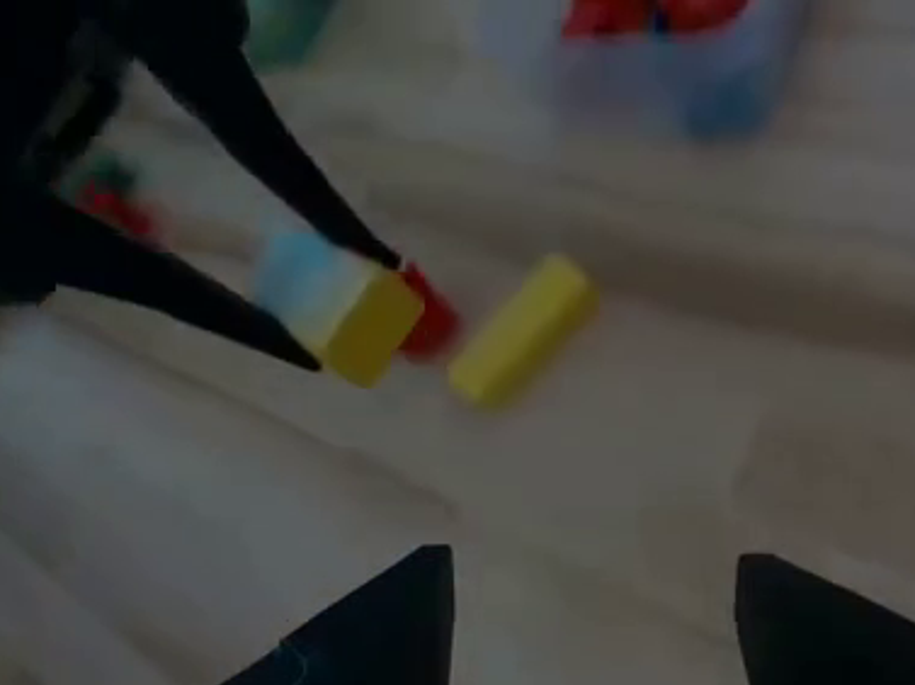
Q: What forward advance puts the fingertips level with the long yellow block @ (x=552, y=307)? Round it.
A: roughly 25 cm
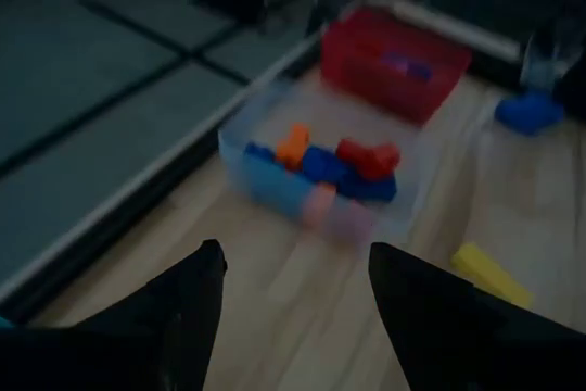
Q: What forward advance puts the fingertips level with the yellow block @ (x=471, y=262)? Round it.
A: roughly 20 cm
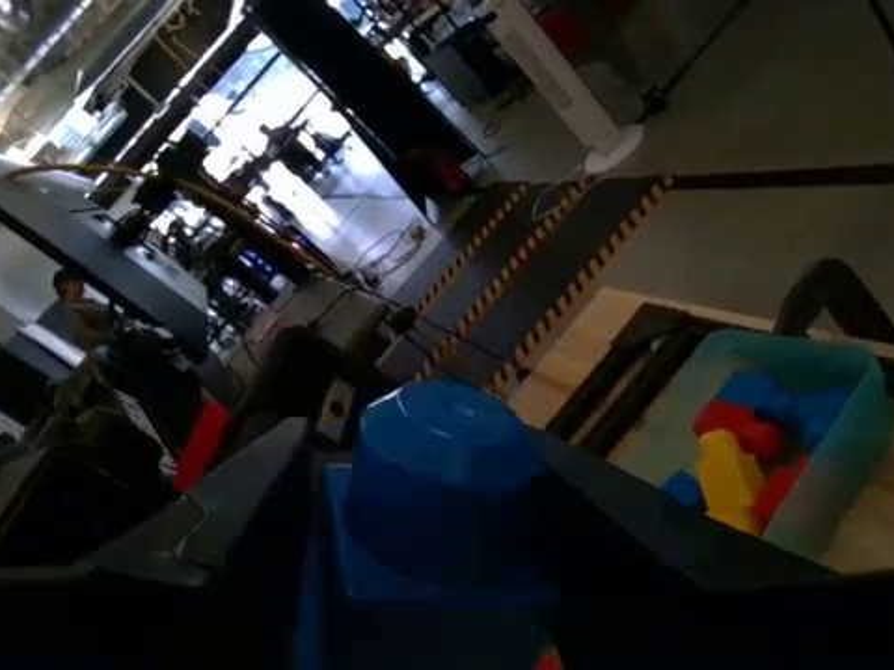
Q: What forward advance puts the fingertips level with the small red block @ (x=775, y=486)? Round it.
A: roughly 25 cm
